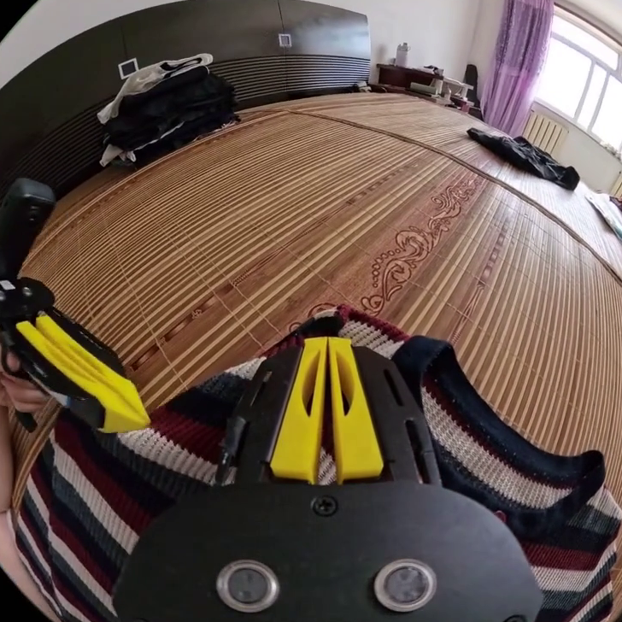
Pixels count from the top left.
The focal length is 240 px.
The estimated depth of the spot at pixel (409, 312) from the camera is 198 mm.
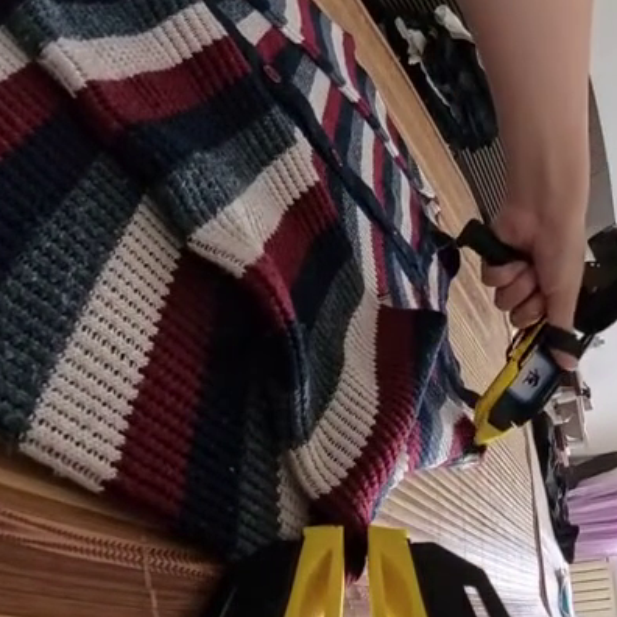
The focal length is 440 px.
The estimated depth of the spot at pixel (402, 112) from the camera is 748 mm.
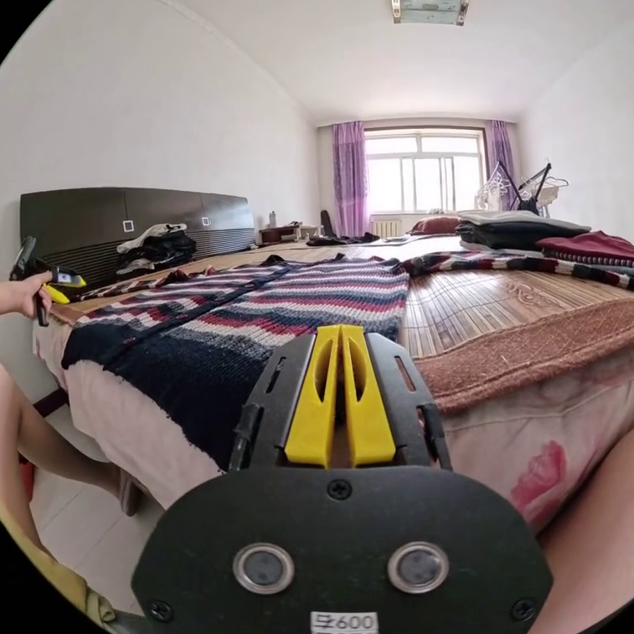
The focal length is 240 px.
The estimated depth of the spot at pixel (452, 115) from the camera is 2510 mm.
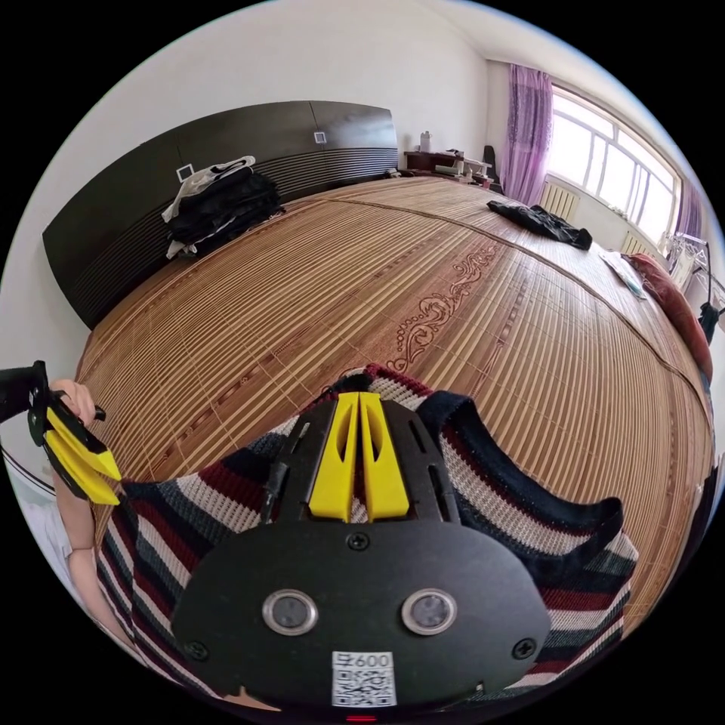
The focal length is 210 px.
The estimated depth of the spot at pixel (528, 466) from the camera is 139 mm.
